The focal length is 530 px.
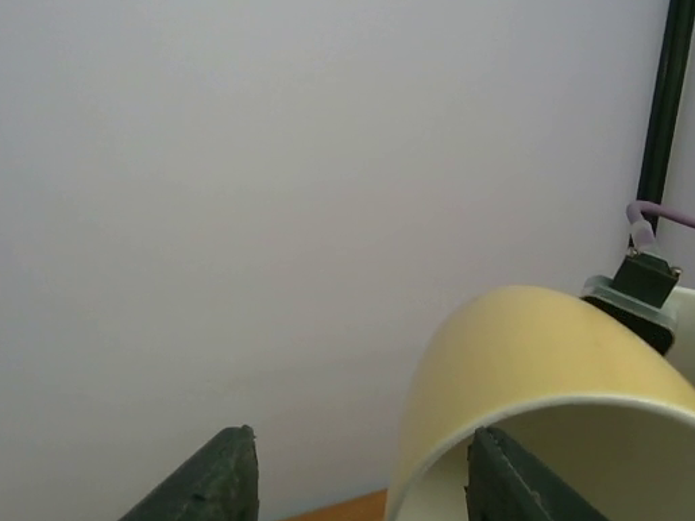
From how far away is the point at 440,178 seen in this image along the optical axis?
67.3 cm

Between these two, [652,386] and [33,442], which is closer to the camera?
[652,386]

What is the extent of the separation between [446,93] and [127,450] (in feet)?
1.786

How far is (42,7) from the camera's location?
1.442ft

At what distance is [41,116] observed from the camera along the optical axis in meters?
0.454

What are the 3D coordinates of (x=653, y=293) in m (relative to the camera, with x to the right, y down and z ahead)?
(0.133, 0.014, 0.226)

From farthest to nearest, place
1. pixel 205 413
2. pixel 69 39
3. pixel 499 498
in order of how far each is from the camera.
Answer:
pixel 205 413 > pixel 69 39 > pixel 499 498

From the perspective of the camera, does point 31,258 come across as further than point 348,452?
No

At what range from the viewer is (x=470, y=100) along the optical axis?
67.1 cm

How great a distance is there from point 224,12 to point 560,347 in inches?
19.41

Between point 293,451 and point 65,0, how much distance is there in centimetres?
52.3

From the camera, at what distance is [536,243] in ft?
2.565

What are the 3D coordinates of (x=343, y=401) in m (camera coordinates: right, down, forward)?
(-0.005, 0.178, 0.666)

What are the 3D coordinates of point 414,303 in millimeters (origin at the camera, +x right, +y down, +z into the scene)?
(89, 56, 692)

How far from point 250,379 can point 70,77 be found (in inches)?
13.79

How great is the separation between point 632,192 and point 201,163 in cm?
71.0

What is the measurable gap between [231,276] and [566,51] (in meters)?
0.557

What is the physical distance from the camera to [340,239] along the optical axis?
62.0cm

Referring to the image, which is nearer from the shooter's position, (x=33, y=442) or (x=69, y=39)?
(x=69, y=39)

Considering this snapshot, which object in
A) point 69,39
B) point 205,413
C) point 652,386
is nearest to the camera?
point 652,386

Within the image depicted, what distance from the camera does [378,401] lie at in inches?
27.35

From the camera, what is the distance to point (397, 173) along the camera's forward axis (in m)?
0.639

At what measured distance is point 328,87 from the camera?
22.66 inches
